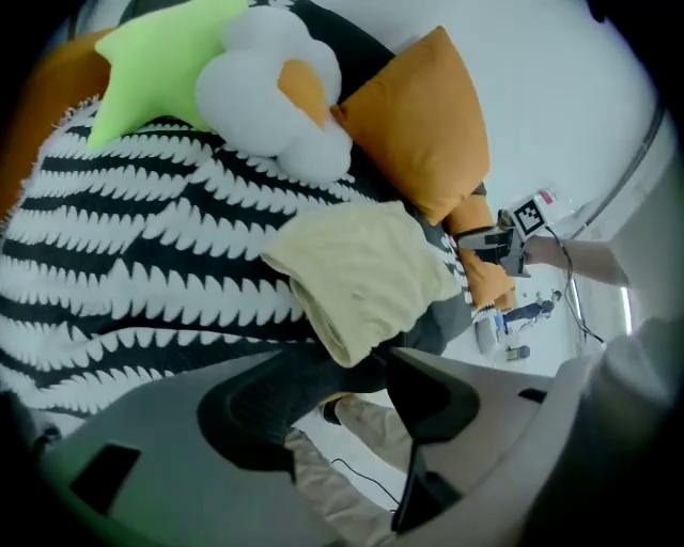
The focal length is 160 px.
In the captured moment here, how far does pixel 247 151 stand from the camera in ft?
0.51

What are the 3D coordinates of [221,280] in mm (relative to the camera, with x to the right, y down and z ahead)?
(-113, 9, 134)

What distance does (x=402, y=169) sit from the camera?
13.83 inches

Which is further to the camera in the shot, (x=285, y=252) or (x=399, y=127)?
(x=399, y=127)

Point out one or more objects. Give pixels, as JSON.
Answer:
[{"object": "shorts", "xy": [364, 278]}]

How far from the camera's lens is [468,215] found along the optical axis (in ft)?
1.91

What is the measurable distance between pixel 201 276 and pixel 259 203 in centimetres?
10.9

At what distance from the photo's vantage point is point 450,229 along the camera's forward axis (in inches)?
24.70

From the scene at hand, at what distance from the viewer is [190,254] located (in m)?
0.12

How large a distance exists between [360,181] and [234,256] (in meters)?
0.33

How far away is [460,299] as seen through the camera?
0.49 metres

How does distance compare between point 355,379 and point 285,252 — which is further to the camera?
point 355,379

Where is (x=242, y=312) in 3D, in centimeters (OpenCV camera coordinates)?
(-9.3, 3.9, 13.7)

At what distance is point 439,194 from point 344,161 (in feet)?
1.07

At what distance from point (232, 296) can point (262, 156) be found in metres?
0.18

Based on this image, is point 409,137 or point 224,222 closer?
point 224,222

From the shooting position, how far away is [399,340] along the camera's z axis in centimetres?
24.6

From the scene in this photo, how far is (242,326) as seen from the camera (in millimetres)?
133
